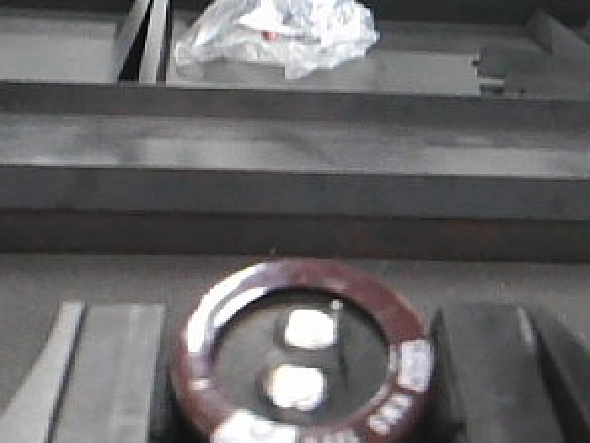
(1) Quick one: depth of the upright dark brown cylindrical capacitor at pixel <301, 388>?
Solution: 10.3 centimetres
(2) Give me the depth of the spot at <105, 99>.
Solution: 99.9 centimetres
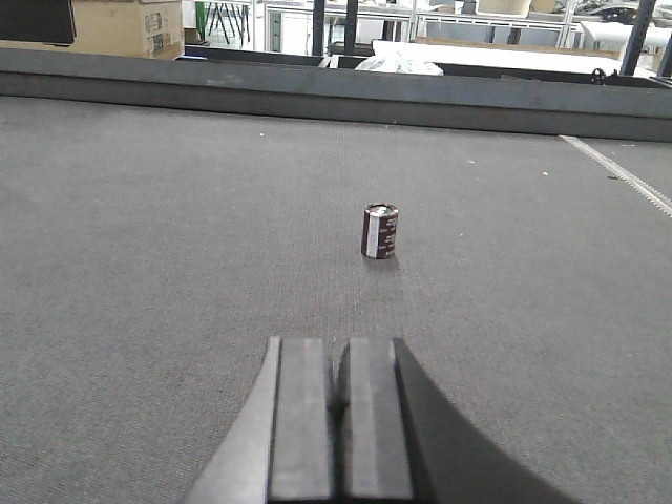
(3) Quick one: depth of the cylindrical capacitor at pixel <380, 230>?
Solution: 44.8 centimetres
(4) Give me the depth of the white strip at pixel <621, 173>.
Solution: 70.6 centimetres
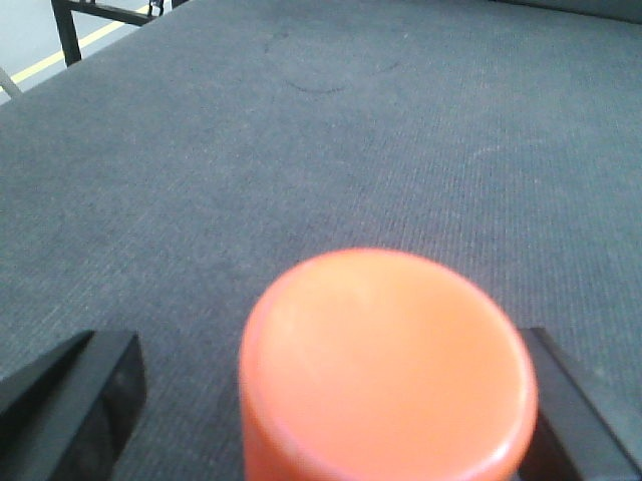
(5) Quick one: depth of the spot at <105, 161>?
Solution: 21.7 centimetres
(6) Give me the depth of the orange cylinder at pixel <386, 362>.
Solution: 7.3 centimetres
